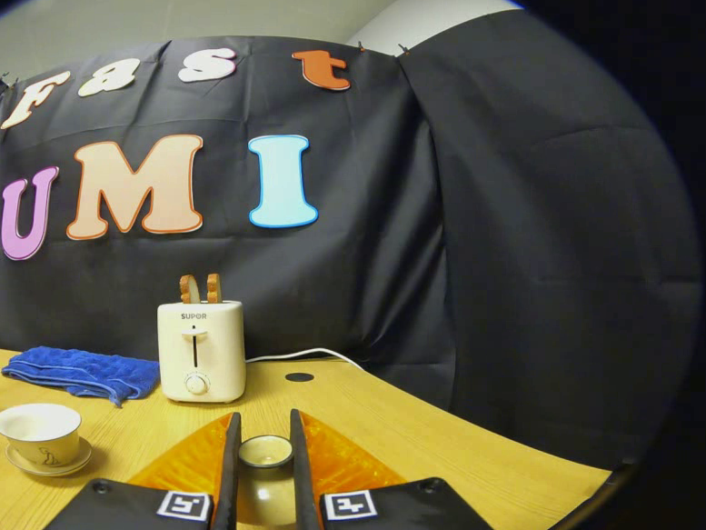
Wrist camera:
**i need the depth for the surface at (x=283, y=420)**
33.4 cm

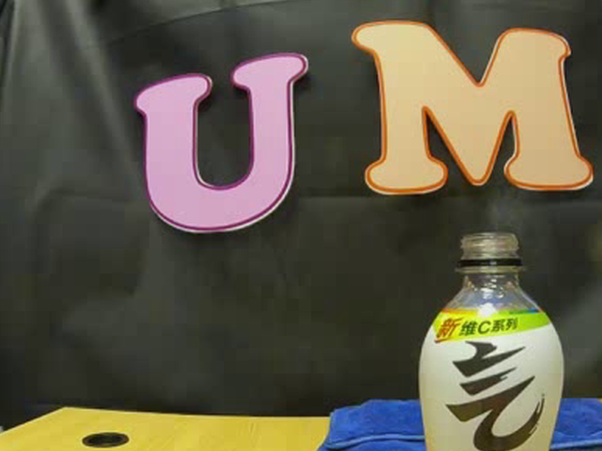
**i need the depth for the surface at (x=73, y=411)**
64.7 cm

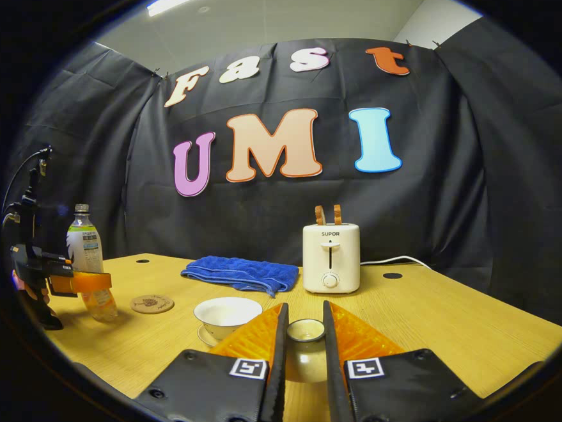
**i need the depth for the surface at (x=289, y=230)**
80.2 cm

